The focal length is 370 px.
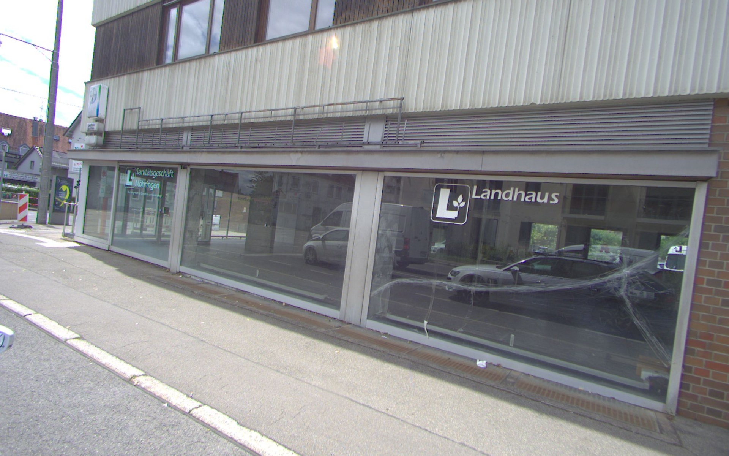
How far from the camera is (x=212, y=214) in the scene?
44.6 ft

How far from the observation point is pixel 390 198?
18.9 ft

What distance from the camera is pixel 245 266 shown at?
31.4 ft

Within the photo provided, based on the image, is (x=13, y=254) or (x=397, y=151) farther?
(x=13, y=254)

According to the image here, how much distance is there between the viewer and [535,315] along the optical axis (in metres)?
7.86

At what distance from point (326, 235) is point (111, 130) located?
259 inches

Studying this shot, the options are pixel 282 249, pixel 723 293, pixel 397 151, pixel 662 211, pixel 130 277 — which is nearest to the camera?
pixel 723 293

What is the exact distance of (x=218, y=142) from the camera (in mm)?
7620

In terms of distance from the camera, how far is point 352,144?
5579mm

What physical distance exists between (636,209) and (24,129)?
85.2 m

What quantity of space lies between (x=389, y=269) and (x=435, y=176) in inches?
66.3

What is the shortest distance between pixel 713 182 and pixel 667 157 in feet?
1.65

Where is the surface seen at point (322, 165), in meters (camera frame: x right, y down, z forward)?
(-0.67, -1.06, 5.73)

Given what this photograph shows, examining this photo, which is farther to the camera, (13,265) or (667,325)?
(667,325)

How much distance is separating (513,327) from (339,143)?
13.8 ft

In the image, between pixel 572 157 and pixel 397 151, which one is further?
pixel 397 151

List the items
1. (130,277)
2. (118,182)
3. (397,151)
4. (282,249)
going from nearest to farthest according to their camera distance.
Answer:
1. (397,151)
2. (130,277)
3. (118,182)
4. (282,249)

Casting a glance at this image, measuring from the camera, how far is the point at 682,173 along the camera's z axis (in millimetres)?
3445

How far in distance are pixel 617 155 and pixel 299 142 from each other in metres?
4.63

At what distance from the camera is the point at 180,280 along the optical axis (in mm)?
7607

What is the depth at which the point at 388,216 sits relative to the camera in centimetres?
580

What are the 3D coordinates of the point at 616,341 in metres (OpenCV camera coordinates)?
(4.25, 1.69, 6.37)

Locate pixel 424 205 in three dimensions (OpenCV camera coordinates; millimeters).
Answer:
(2791, -1519, 17904)
